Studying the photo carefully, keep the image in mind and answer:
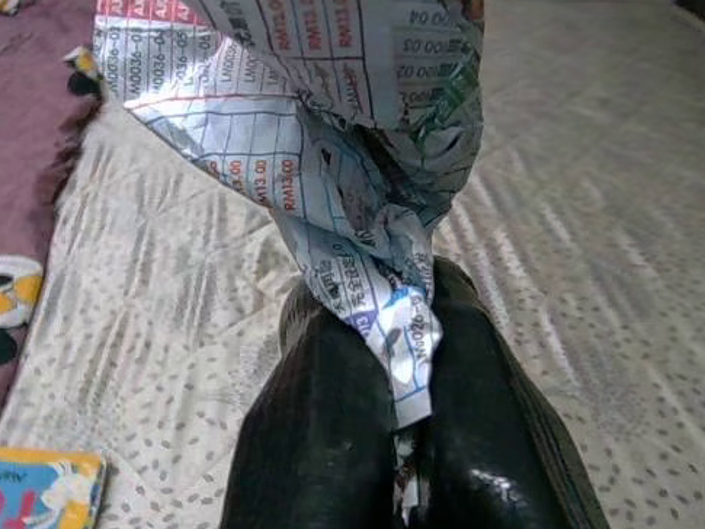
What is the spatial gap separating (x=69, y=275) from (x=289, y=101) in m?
0.581

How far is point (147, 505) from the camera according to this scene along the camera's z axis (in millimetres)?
418

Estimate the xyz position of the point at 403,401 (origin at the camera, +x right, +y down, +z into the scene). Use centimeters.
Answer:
(0.5, 1.5, 6.4)

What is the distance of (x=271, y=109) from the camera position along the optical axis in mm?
67

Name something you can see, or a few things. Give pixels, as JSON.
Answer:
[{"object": "crumpled printed paper", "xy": [305, 66]}]

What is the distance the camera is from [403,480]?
0.220 feet

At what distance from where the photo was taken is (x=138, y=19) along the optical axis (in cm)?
7.0

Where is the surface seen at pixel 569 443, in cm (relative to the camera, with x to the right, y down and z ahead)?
(2.3, 1.9, 6.3)

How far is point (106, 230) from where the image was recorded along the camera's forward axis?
2.075ft

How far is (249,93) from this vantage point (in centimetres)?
6.8

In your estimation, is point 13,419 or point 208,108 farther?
point 13,419

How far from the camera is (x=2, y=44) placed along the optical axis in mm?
881

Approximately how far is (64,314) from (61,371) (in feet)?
0.216

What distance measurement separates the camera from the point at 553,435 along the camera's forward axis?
0.062 m

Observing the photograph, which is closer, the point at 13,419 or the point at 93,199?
the point at 13,419

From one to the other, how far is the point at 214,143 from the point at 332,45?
0.68 inches

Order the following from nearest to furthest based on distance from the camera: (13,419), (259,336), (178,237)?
(13,419), (259,336), (178,237)

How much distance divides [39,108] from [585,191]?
28.28 inches
